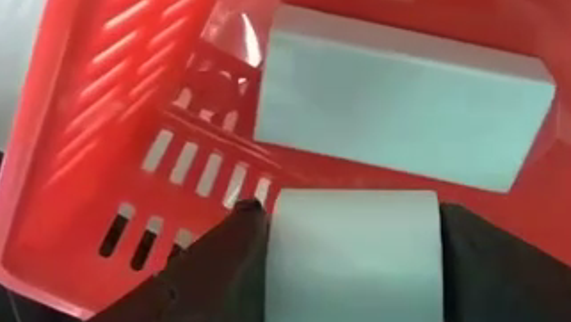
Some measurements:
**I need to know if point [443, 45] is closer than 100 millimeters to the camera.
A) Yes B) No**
B)

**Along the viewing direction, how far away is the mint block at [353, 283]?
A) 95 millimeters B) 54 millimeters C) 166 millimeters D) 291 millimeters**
A)

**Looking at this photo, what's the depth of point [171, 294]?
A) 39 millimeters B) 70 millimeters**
B)

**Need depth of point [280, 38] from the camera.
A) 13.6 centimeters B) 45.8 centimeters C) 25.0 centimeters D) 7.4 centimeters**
A)

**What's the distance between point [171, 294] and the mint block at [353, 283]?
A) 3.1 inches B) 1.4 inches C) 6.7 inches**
B)

